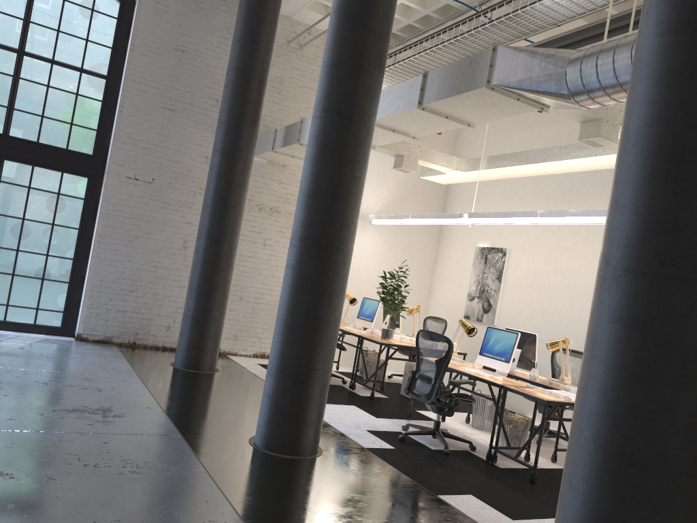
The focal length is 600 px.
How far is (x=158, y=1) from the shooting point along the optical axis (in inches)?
326

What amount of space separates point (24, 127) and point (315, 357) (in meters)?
5.71

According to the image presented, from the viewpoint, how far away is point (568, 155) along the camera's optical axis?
644cm

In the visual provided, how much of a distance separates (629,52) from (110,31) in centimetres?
718

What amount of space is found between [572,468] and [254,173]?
7545 millimetres

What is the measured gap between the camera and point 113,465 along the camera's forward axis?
387cm

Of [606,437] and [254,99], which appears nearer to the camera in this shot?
[606,437]

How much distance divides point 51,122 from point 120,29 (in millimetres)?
1597

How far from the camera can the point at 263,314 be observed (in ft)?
30.5

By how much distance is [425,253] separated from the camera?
10644mm

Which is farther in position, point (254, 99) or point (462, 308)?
point (462, 308)

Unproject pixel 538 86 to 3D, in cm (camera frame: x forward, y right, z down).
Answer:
(408, 128, -125)

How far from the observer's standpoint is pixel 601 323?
2212 millimetres

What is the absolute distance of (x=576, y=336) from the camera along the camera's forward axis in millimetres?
7822

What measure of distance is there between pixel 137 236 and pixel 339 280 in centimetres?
459

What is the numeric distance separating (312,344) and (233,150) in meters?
3.63

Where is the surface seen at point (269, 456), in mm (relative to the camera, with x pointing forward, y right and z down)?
(4608, -605, 1418)

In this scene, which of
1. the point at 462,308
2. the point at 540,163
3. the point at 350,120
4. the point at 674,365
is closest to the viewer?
the point at 674,365

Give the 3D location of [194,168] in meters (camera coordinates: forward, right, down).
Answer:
(8.66, -2.21, -1.47)

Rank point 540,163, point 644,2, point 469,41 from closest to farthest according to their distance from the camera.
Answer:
point 644,2 < point 540,163 < point 469,41

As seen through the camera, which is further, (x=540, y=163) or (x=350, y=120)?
(x=540, y=163)

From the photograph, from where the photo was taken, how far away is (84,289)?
26.9ft

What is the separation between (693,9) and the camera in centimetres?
209
